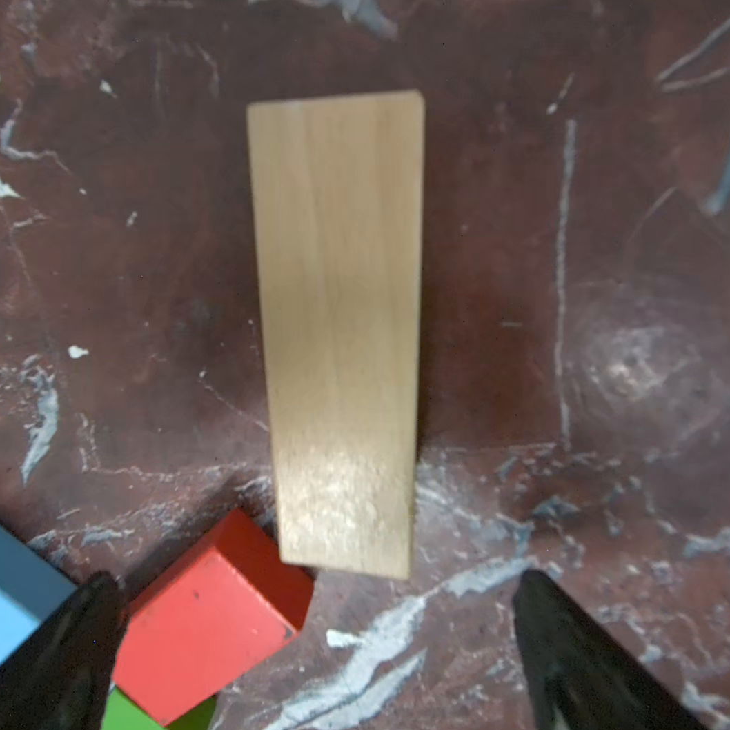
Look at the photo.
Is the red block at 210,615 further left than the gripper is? Yes
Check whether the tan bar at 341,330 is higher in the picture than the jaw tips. Yes.
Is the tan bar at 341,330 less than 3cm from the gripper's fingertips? No
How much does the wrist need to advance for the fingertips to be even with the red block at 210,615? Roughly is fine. 1cm or so.
